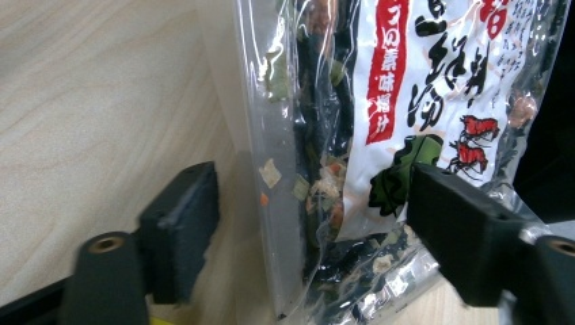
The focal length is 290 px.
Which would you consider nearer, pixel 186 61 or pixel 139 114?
pixel 139 114

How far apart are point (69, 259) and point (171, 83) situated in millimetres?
80

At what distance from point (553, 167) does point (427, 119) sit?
0.313 m

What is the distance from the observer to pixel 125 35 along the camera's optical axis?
131 mm

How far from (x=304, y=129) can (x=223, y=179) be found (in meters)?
0.060

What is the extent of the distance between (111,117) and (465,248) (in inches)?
5.00

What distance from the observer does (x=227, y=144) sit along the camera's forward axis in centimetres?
13.5

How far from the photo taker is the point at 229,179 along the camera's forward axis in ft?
0.425

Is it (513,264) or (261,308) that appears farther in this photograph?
(261,308)

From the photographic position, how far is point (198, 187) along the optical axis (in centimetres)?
8.1

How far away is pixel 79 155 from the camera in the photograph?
105 mm

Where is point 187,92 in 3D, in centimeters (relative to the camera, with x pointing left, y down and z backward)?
(4.6, -3.2, -13.6)

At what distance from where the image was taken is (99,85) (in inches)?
4.64

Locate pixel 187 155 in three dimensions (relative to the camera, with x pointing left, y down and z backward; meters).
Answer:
(0.042, -0.003, -0.125)

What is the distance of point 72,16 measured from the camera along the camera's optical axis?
0.405 ft

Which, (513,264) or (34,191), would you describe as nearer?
(513,264)

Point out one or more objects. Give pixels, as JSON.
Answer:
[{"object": "seaweed snack bag", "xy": [380, 136]}]

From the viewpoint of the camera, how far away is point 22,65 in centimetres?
10.7
